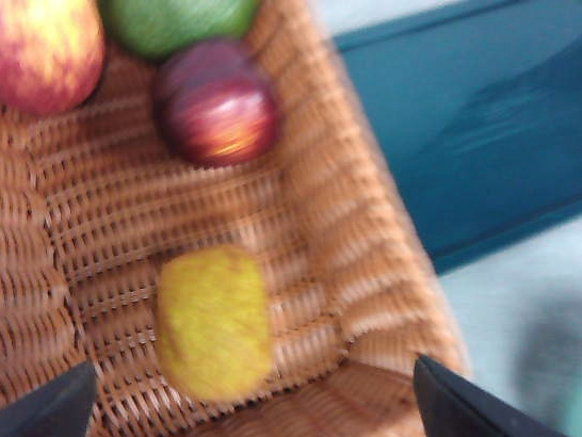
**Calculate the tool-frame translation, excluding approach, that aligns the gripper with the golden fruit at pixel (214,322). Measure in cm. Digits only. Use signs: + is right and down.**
[-1.9, 2.7]

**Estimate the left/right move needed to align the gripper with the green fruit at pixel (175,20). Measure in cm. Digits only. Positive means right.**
-4.1

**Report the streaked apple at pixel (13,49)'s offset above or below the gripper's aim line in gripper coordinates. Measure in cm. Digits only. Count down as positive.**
-8.1

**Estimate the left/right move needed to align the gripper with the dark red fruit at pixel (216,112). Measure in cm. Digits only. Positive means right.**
-2.0

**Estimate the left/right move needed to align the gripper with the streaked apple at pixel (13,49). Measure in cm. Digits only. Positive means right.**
-10.7

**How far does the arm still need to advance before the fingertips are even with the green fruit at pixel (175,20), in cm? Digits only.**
16.0

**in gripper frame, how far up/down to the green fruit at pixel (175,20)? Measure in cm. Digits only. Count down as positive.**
-9.6

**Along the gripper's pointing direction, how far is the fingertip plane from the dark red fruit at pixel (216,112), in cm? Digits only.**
13.0

